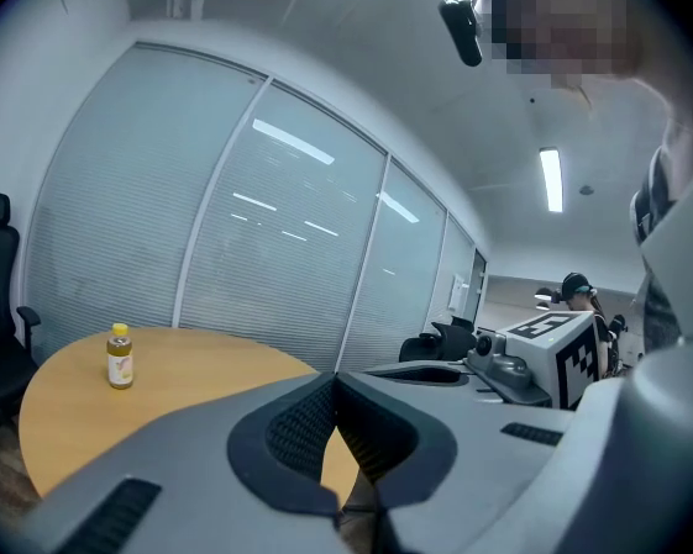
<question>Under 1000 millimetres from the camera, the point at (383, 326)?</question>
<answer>No</answer>
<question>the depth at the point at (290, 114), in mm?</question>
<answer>985 millimetres</answer>
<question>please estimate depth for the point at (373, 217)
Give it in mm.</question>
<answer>1441 millimetres</answer>
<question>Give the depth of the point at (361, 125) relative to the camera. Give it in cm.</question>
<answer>127.6 centimetres</answer>
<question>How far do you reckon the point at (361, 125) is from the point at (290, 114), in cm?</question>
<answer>58.0 centimetres</answer>
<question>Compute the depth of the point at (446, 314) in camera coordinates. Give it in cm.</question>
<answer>235.5 centimetres</answer>
